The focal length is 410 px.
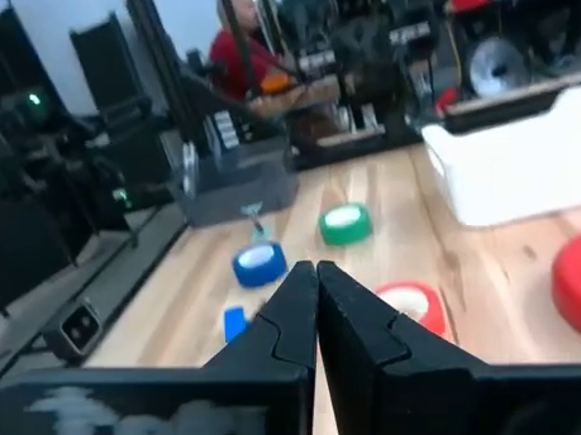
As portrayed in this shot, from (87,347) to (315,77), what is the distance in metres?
0.444

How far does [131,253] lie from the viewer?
3.137 metres

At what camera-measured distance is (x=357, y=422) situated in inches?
3.10

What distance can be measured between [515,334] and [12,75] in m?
3.896

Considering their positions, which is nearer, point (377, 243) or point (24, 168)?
point (377, 243)

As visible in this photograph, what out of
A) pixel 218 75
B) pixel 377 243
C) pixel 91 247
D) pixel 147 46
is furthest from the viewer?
pixel 91 247

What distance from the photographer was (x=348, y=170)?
707mm

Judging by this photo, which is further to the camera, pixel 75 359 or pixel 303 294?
pixel 75 359

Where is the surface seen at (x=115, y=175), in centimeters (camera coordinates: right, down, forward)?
(-37.0, -9.0, 86.5)

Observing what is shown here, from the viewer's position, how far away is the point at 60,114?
0.802 metres

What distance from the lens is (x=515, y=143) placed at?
1.654ft

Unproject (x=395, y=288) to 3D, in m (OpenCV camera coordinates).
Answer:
(0.093, 0.063, 0.368)

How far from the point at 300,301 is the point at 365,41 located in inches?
20.73

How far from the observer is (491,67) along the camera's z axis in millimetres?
3113

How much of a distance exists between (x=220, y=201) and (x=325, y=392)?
0.395 metres

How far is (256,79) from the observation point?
190.0cm

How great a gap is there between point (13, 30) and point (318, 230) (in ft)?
12.913

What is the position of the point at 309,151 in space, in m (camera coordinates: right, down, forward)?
(0.035, -0.125, 0.775)

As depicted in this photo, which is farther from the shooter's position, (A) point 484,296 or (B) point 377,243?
(B) point 377,243

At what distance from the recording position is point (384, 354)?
0.213ft

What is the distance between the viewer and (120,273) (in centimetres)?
284.7

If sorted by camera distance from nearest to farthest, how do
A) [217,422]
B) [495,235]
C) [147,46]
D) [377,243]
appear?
[217,422]
[495,235]
[377,243]
[147,46]

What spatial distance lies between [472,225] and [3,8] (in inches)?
160.87
